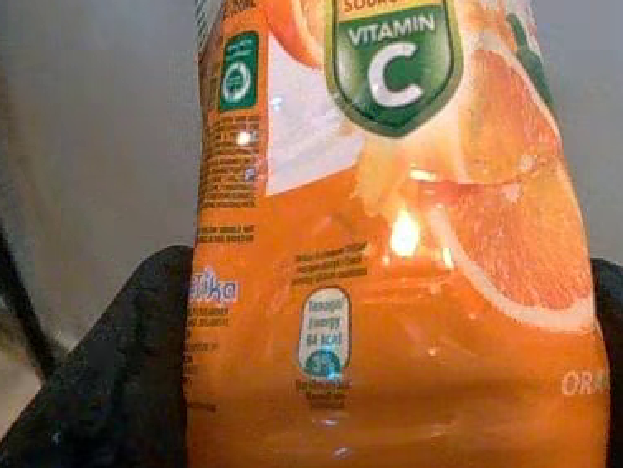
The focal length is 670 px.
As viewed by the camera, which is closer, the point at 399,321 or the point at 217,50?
the point at 399,321

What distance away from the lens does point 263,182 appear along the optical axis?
7.7 cm

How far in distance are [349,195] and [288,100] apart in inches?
0.59

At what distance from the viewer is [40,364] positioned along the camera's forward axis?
78.4cm

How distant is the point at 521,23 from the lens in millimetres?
84

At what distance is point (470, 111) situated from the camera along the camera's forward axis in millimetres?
74

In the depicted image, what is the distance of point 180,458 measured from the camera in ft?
0.24

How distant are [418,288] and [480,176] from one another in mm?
15

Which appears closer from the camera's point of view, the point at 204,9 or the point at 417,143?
the point at 417,143

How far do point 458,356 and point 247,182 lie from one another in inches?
1.22

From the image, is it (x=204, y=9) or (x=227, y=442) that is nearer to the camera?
(x=227, y=442)

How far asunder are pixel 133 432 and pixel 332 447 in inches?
0.77

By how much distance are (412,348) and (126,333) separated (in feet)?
0.10

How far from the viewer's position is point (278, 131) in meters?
0.08

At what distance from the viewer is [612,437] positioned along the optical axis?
74mm

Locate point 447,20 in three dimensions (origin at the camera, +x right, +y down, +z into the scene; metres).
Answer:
(0.016, -0.025, 0.078)

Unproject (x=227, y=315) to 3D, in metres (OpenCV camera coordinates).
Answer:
(-0.009, 0.009, 0.074)

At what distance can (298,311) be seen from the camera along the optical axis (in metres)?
0.07

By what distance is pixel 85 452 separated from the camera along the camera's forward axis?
61 mm

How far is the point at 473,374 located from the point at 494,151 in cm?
2.5

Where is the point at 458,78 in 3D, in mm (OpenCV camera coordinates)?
(17, -18, 75)
